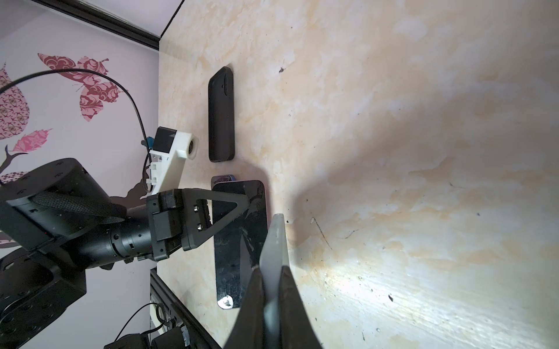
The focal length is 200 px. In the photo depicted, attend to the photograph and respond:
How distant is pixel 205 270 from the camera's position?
386 mm

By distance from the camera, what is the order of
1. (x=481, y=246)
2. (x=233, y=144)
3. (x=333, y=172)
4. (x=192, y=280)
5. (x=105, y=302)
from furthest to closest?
1. (x=105, y=302)
2. (x=192, y=280)
3. (x=233, y=144)
4. (x=333, y=172)
5. (x=481, y=246)

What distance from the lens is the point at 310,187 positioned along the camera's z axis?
0.219 meters

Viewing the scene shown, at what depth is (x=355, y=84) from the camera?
0.187m

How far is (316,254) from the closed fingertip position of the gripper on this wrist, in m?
0.134

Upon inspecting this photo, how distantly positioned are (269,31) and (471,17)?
0.700 feet

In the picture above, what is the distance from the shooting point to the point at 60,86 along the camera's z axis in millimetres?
531

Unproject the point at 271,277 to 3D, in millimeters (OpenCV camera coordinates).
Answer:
(0, 45, 84)

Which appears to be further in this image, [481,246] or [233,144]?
[233,144]

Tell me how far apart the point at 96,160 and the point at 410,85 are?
0.756 metres

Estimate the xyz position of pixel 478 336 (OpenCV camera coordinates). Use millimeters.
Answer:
(134, 103, 127)

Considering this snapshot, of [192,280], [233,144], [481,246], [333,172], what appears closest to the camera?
[481,246]

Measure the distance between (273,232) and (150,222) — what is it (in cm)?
15.6

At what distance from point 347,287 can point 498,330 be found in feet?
0.314

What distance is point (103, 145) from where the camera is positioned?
1.936 ft

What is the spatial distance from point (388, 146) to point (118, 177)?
0.731 metres

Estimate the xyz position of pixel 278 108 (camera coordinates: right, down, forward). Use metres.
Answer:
(0.010, -0.070, 0.257)

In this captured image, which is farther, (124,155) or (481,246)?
(124,155)

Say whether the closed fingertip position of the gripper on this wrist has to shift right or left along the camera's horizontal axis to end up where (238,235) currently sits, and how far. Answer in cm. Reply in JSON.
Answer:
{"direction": "left", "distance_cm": 4.2}

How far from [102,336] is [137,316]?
8.7cm

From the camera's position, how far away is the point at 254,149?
290 mm

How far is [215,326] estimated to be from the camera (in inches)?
14.09

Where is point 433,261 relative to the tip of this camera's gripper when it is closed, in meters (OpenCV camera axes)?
(0.120, 0.016, 0.049)

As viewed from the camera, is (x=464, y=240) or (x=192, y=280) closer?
(x=464, y=240)

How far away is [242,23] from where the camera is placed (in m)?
0.318

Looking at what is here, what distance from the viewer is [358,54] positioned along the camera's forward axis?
18.5cm

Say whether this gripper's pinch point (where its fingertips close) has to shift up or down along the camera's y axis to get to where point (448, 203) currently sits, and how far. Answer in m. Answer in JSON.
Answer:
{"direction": "up", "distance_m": 0.026}
